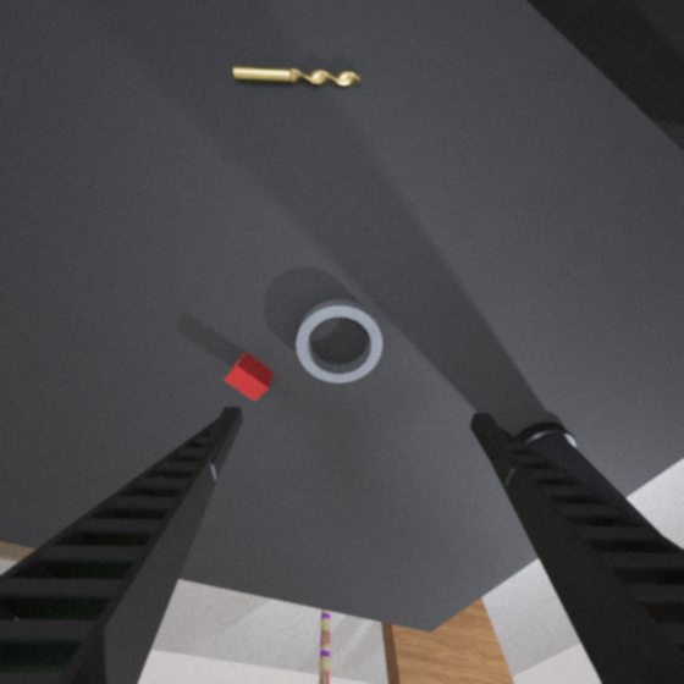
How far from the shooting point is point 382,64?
0.235 metres

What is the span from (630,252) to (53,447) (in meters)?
0.805

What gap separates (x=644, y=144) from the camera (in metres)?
0.266

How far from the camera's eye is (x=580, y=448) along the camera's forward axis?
0.446 m

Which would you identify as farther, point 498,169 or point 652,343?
point 652,343

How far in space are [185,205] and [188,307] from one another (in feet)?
0.357

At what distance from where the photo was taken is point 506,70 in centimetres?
24.0

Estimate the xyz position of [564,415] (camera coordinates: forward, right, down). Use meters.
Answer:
(0.414, 0.334, 0.111)

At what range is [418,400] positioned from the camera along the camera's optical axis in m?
0.393

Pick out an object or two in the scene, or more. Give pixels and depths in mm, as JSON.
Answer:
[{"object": "block", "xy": [249, 376], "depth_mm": 326}]

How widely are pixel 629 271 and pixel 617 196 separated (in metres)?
0.092

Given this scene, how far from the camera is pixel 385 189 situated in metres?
0.277

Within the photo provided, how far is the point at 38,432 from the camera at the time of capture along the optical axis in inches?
15.69

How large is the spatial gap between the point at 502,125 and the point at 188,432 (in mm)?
525

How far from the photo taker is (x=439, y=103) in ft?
0.814

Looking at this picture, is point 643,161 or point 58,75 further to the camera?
point 643,161

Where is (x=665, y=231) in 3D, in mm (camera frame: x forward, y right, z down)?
(302, 354, -121)

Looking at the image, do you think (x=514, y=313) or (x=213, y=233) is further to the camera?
(x=514, y=313)
